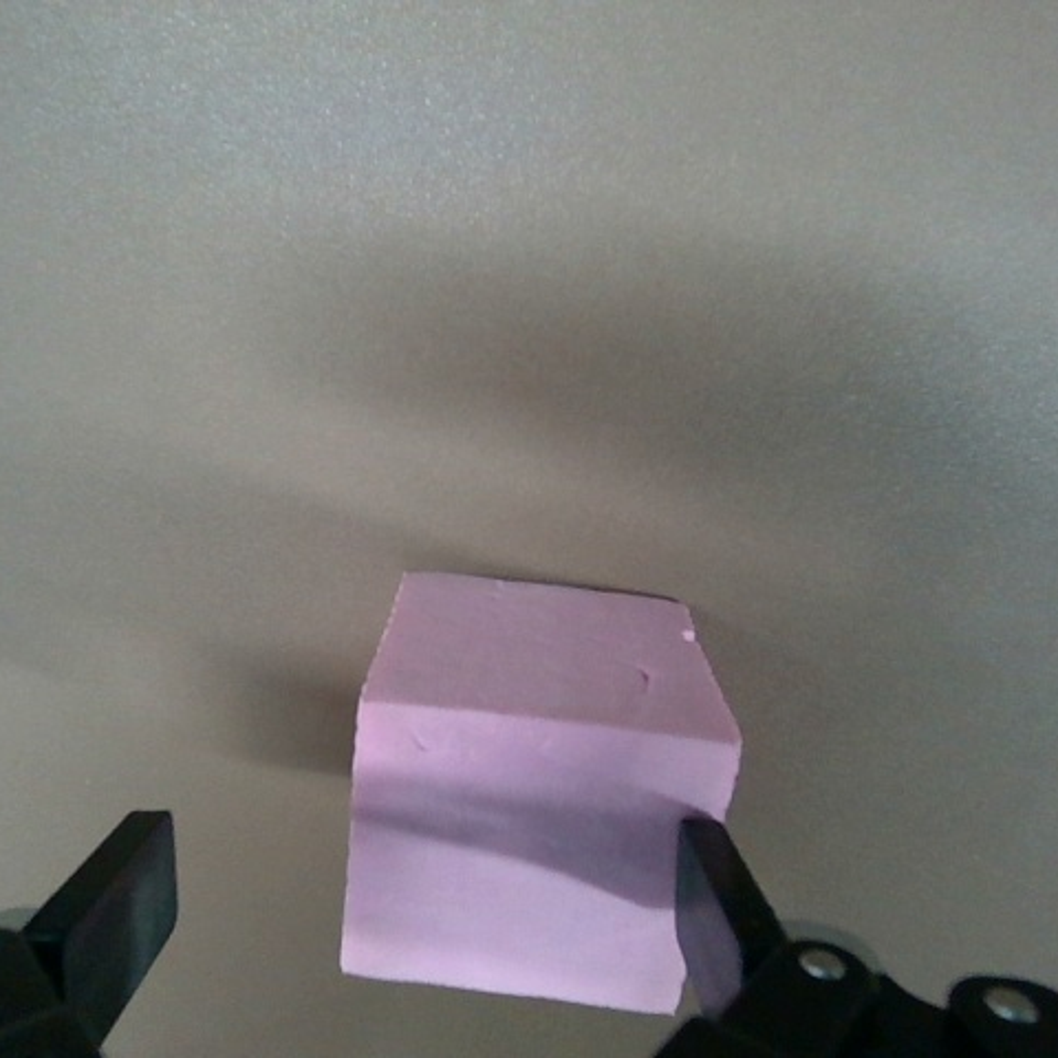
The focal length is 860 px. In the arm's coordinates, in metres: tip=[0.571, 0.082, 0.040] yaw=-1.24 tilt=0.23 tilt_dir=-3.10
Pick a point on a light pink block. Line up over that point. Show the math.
Light pink block: pixel (545, 726)
Going straight down, the gripper lands at: (427, 861)
Gap right in the picture ≈ 0.023 m
Gap up in the picture ≈ 0.036 m
Picture right, in the arm's axes = (cos(yaw), sin(yaw)) = (cos(-1.24), sin(-1.24)) = (0.325, -0.946)
Picture up, in the arm's axes = (-sin(yaw), cos(yaw)) = (0.946, 0.325)
Move = gap right × picture right + gap up × picture up = 0.023 × (0.325, -0.946) + 0.036 × (0.946, 0.325) = (0.042, -0.010) m
Goal = tip + move = (0.571, 0.082) + (0.042, -0.010) = (0.613, 0.072) m
Distance to move = √(0.042² + (-0.010)²) = 0.043 m
Lined up before the move (within 0.02 m)? 0.043 ≥ 0.02, so no
